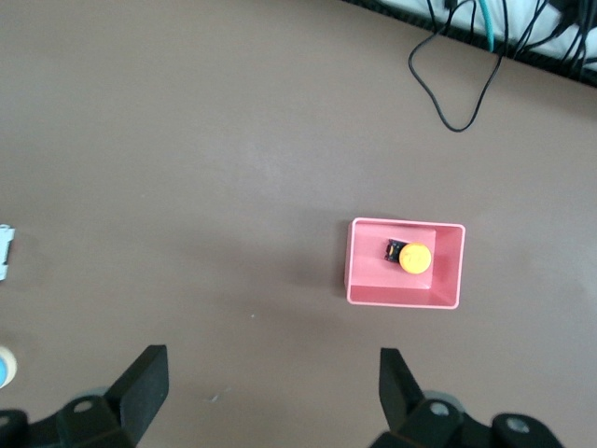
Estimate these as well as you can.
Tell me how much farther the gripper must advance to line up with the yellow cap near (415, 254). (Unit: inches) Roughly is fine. Around 11 inches to go.
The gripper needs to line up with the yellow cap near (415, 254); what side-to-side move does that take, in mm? Looks like 153 millimeters right.
